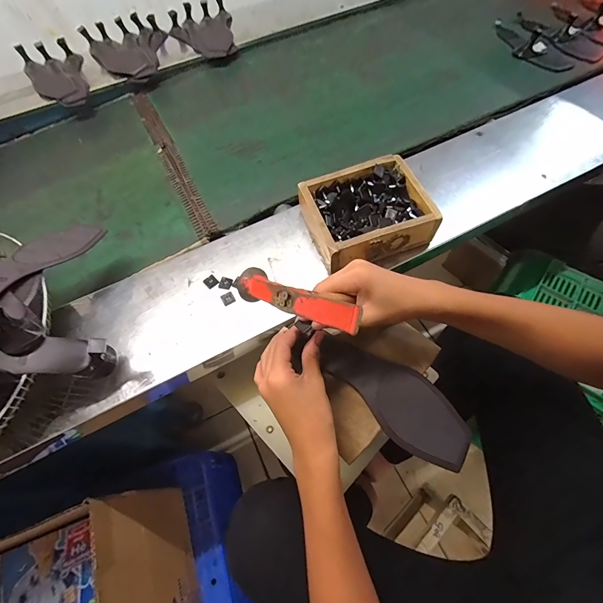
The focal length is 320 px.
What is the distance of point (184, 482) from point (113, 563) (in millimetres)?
346

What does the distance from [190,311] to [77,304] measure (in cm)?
27.0

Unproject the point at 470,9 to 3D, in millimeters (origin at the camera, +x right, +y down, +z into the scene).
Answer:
(458, -790, 862)

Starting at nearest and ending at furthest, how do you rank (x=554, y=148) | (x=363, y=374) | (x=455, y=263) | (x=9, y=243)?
(x=363, y=374) → (x=9, y=243) → (x=554, y=148) → (x=455, y=263)

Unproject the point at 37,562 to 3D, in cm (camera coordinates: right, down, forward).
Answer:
(-49.4, 48.9, 59.8)

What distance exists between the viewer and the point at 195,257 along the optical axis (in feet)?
1.758

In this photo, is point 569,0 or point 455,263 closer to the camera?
point 569,0

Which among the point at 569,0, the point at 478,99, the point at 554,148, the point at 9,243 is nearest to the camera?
the point at 9,243

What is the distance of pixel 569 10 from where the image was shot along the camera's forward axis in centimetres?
84.6

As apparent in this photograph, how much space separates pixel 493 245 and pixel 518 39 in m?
0.576

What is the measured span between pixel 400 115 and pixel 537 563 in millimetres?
833

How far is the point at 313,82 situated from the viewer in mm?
807

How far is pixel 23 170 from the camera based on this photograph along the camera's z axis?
732mm

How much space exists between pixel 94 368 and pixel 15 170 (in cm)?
63.7

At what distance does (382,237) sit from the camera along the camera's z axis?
1.519 feet

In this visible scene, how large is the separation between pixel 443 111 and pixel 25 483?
1260 millimetres

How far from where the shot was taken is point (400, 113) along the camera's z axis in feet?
2.379

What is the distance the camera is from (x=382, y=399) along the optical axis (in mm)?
384

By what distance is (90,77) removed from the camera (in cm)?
90.2

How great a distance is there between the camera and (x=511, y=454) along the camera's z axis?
0.483 m

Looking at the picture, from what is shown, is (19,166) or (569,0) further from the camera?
(569,0)

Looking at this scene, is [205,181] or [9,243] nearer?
[9,243]

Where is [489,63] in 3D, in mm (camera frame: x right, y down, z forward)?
(457, -579, 778)
